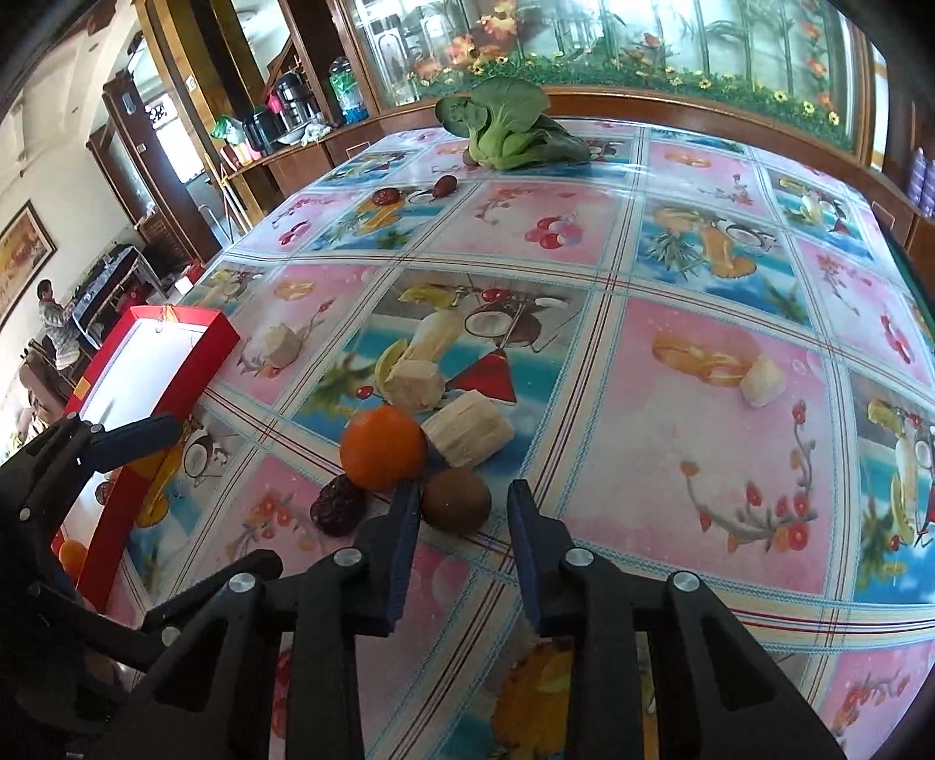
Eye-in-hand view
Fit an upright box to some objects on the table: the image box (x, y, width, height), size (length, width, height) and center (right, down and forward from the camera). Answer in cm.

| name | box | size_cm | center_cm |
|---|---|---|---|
| beige root chunk | [422, 390, 92, 78] | [2.6, 2.1, 2.4] | [0.2, 2.3, 13.4] |

